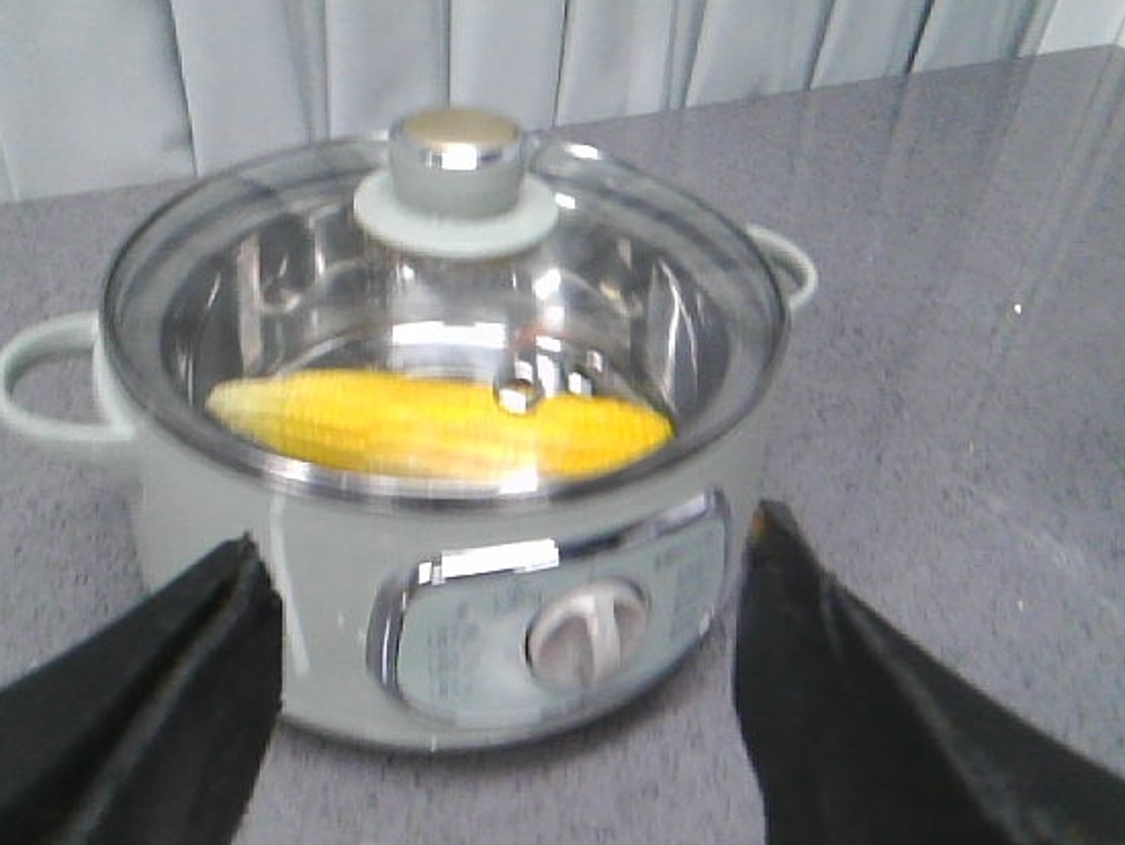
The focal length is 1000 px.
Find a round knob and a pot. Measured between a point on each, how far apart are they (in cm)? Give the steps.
Round knob: at (588, 631), depth ≈ 29.2 cm
Pot: at (483, 606), depth ≈ 28.2 cm
Gap in the image plane ≈ 3.1 cm
Depth gap = 29.2 - 28.2 = 1.0 cm
Distance = sqrt(gap in the image plane^2 + depth gap^2) = sqrt(3.1^2 + 1.0^2) = 3.3 cm
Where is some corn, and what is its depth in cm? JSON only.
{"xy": [379, 422], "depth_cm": 36.5}
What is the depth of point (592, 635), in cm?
29.4
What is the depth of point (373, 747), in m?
0.36
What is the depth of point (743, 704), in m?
0.11
